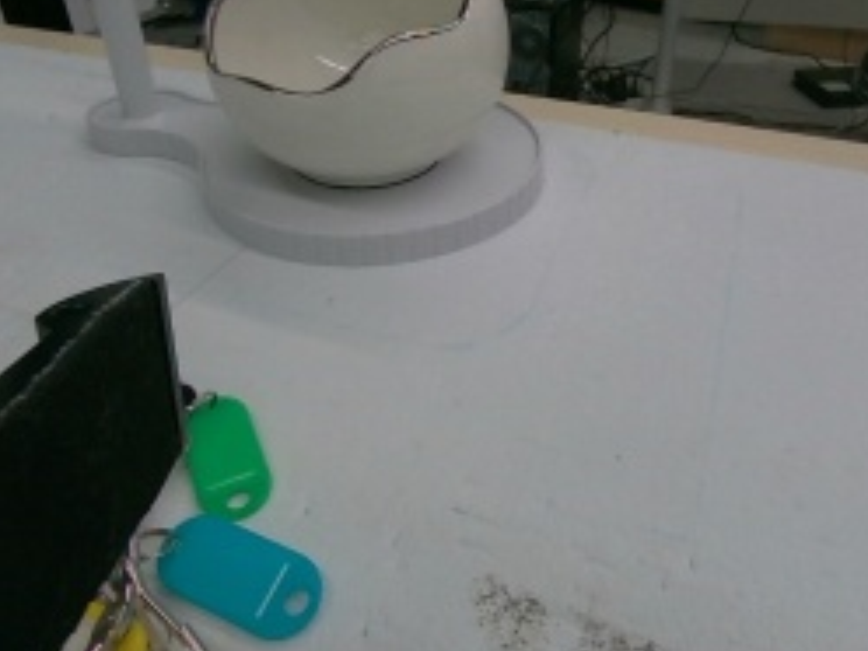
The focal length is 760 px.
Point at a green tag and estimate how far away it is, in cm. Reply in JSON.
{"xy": [225, 456], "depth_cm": 22.6}
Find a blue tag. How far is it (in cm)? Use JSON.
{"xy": [232, 572], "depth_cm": 19.4}
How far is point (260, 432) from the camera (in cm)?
24.3
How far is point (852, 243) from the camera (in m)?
0.327
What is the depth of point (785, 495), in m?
0.221
